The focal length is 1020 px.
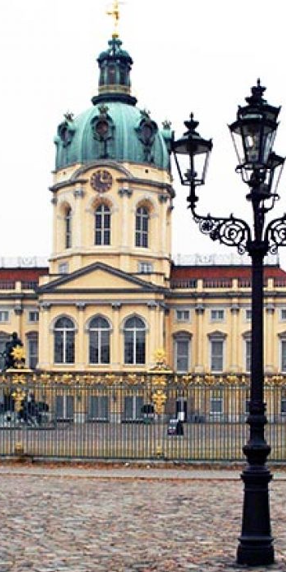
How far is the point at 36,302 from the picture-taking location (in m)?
69.2

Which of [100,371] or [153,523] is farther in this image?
[100,371]

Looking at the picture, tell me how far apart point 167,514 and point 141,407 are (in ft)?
43.9

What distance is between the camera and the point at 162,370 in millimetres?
29860

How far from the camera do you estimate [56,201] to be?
226 ft

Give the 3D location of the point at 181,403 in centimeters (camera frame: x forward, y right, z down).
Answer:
(2858, 108, 329)

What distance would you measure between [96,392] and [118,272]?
35431 mm

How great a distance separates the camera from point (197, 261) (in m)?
74.7

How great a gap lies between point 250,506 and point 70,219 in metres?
56.7

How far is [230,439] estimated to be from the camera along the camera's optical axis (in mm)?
27339

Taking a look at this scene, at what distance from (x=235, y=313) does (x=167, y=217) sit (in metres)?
8.20

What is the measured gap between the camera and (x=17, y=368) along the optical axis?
31659 mm

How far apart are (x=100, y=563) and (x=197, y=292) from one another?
5499 centimetres

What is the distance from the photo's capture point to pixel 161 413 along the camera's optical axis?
28.2m

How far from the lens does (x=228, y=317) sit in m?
66.4

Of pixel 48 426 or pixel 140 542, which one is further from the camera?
pixel 48 426

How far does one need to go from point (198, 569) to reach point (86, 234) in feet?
182

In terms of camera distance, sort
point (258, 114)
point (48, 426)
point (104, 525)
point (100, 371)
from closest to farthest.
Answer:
point (258, 114) < point (104, 525) < point (48, 426) < point (100, 371)

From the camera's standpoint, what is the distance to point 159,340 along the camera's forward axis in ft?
211

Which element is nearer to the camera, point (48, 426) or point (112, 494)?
point (112, 494)

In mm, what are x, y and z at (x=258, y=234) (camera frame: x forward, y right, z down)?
(12113, 1386, -617)

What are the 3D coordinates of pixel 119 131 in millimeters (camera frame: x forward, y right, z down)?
(67249, -1539, -10284)

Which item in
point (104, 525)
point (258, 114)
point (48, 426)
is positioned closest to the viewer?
point (258, 114)
